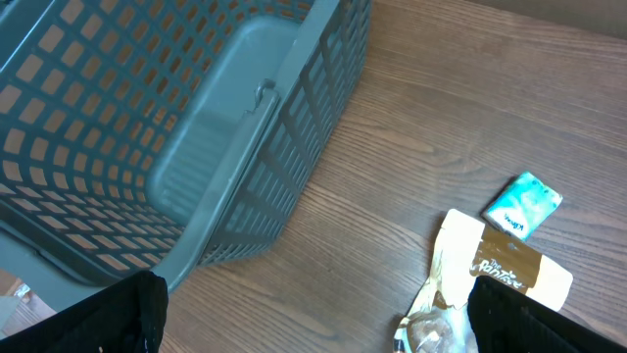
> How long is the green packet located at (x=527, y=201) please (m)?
0.075 m, roughly.
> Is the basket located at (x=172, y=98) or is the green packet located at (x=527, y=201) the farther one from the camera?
The farther one is the basket.
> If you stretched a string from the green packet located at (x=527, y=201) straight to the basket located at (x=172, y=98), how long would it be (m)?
About 0.495 m apart.
